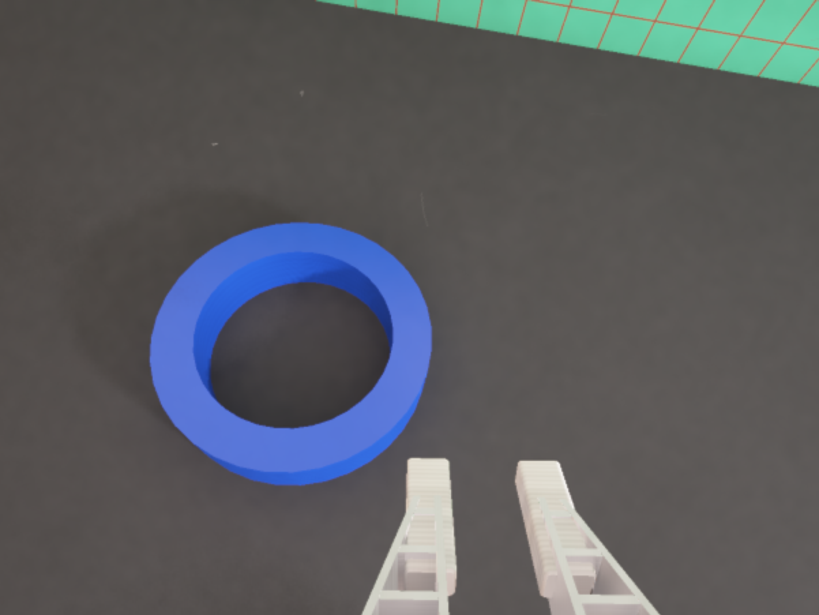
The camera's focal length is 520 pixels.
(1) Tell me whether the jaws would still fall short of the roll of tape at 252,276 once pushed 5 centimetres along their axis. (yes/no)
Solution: Yes.
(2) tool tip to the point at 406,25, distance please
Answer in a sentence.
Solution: Measured at the fingertips, my distance to the point at 406,25 is 30.9 centimetres.
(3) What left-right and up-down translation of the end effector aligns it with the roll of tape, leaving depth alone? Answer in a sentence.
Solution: Depth aside, aligning with the roll of tape needs a move of 8.6 centimetres left and 0.2 centimetres up.
